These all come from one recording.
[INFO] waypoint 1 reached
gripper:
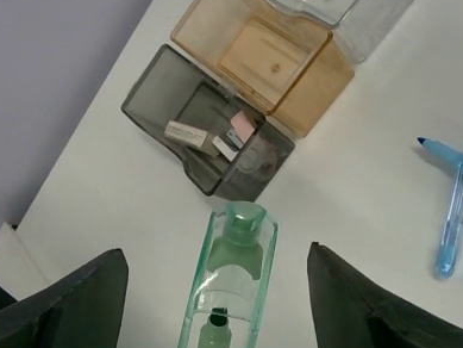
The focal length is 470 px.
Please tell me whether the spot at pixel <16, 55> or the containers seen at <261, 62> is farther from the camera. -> spot at pixel <16, 55>
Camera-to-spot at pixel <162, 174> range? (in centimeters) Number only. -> 50.9
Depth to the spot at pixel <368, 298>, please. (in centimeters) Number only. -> 9.8
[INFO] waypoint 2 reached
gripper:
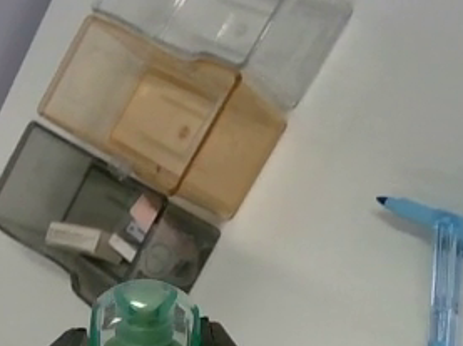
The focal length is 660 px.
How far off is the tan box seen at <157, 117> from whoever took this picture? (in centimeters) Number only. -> 49.7
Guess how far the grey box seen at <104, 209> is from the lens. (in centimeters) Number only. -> 49.5
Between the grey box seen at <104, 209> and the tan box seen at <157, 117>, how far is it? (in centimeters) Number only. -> 7.9
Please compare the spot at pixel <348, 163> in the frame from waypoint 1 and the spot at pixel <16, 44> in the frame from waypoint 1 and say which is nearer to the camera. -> spot at pixel <348, 163> in the frame from waypoint 1
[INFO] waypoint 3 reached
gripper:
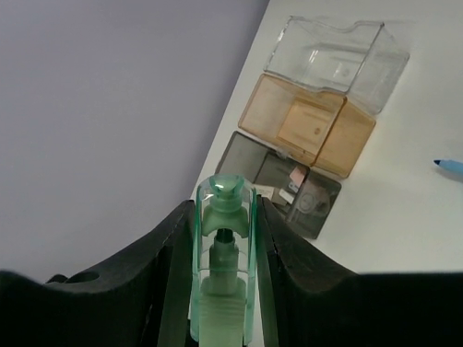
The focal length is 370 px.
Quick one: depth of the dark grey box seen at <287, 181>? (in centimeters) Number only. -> 48.2
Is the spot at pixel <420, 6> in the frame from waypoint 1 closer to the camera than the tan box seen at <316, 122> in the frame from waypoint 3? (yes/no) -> Yes.
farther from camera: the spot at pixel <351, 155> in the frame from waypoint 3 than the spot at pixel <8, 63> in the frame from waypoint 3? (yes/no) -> No.
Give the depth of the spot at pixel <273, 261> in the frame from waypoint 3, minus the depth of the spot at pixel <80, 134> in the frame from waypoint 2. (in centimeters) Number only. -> -37.8
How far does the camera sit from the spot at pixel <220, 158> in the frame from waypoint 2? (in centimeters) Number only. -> 39.4
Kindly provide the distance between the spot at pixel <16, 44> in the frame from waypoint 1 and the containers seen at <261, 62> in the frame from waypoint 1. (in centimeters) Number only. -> 29.2
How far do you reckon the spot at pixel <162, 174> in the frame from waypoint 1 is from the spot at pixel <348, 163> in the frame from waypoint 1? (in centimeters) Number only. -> 20.8
